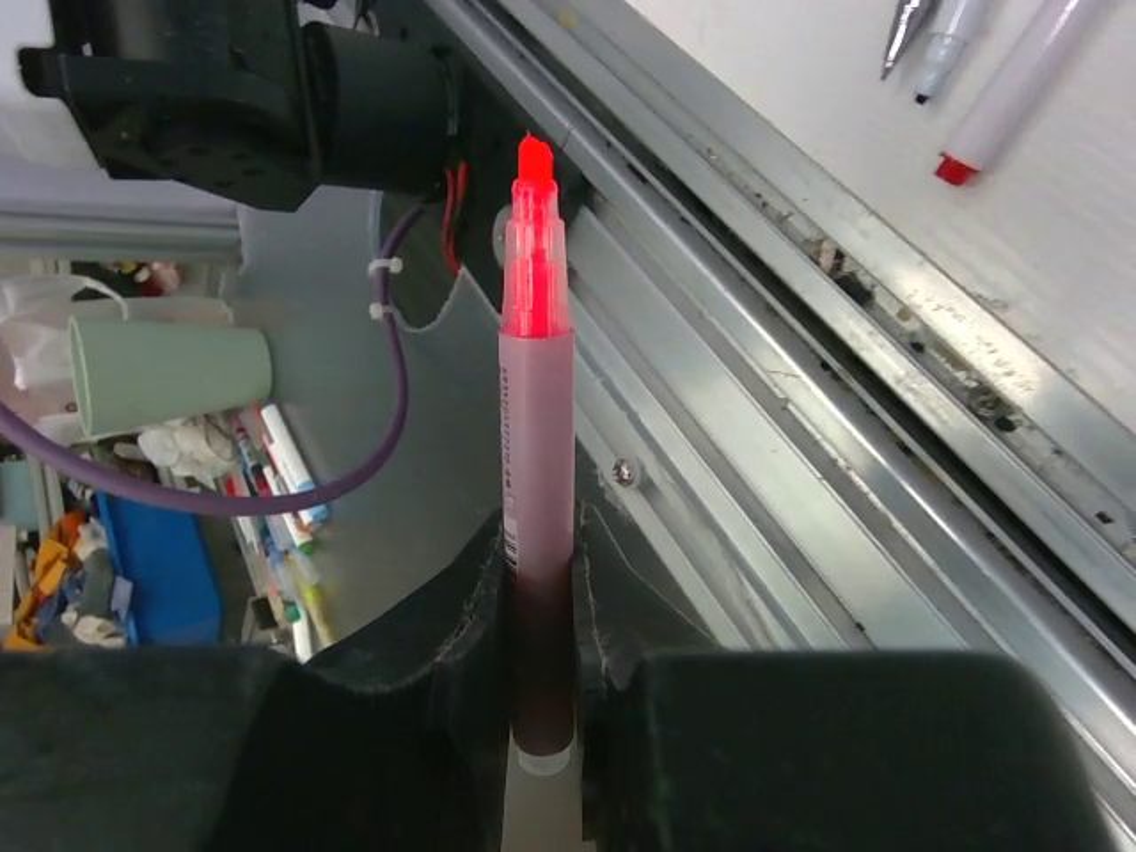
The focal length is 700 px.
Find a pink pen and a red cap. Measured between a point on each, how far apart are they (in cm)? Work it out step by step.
Pink pen: at (538, 345), depth ≈ 9.7 cm
Red cap: at (952, 169), depth ≈ 15.6 cm
Offset in the image plane ≈ 10.2 cm
Depth offset = 15.6 − 9.7 = 5.9 cm
Total distance = √(offset in the image plane² + depth offset²) = √(10.2² + 5.9²) = 11.8 cm
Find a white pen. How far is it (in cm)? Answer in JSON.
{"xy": [945, 48], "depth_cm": 15.6}
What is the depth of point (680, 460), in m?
0.239
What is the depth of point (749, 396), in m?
0.216
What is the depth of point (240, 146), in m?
0.235
